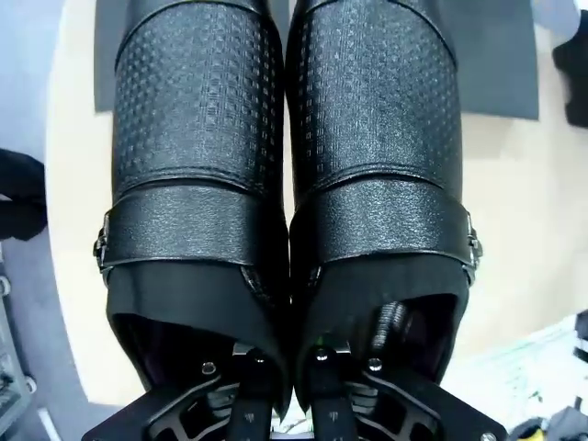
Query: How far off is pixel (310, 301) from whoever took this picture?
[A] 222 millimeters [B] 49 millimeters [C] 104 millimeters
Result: [C]
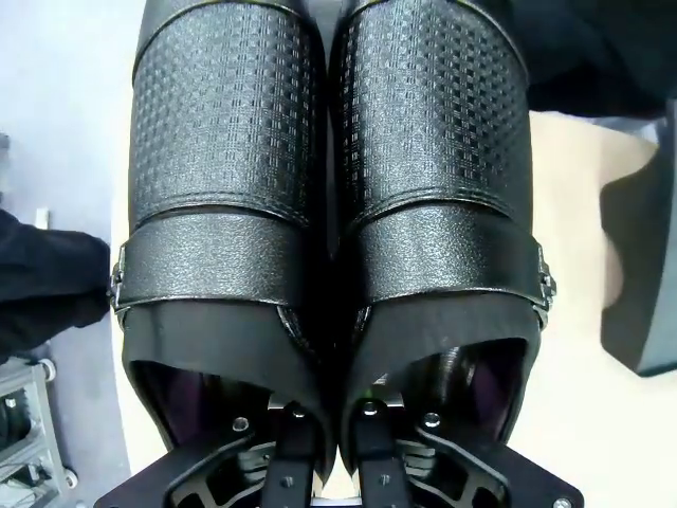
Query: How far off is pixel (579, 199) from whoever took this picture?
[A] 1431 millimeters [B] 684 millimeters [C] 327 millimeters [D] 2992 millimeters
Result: [C]
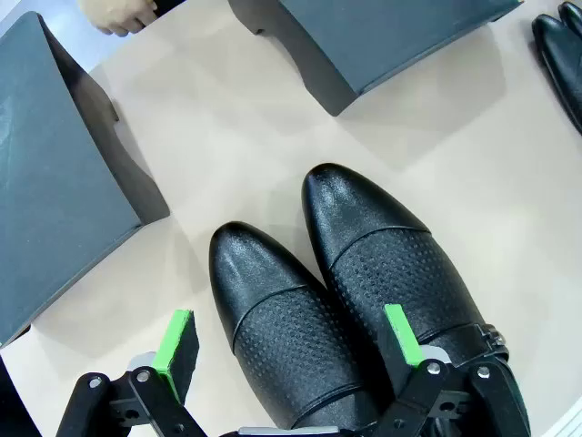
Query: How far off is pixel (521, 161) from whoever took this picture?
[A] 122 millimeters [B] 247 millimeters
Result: [B]
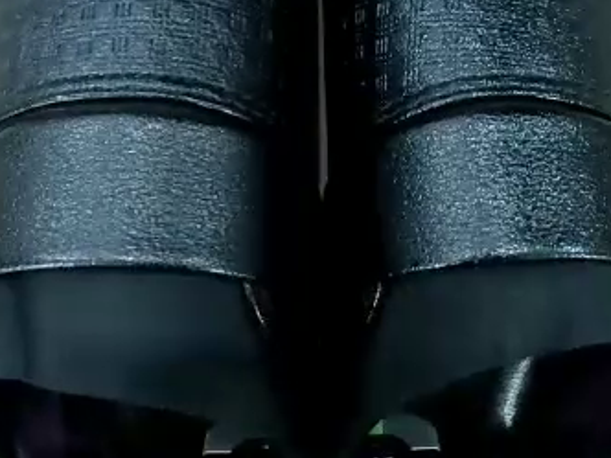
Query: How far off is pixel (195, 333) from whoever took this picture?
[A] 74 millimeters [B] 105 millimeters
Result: [B]
